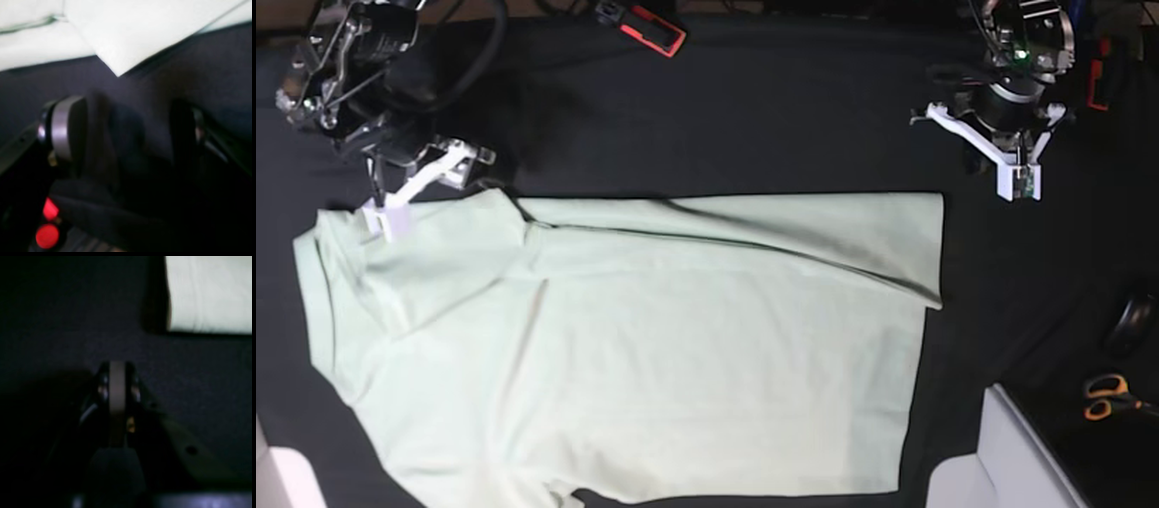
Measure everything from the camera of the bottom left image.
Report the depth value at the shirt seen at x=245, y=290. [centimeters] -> 12.5 cm.
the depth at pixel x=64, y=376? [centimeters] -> 13.9 cm.
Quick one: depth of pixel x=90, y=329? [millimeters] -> 140 mm.
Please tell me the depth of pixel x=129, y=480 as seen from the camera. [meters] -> 0.129 m.
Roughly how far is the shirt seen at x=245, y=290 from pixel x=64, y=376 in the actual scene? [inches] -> 5.0 in.
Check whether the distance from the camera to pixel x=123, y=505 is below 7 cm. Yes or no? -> No.
